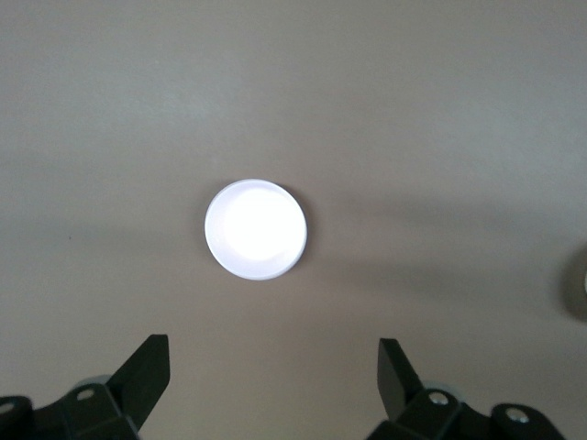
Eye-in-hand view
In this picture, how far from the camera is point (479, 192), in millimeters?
443 millimeters
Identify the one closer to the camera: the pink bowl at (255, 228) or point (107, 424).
Point (107, 424)
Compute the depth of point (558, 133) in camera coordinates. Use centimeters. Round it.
43 centimeters
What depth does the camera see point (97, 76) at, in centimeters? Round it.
43 centimeters
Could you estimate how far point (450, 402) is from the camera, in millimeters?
103 millimeters
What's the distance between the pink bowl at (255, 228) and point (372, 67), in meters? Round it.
0.24 meters
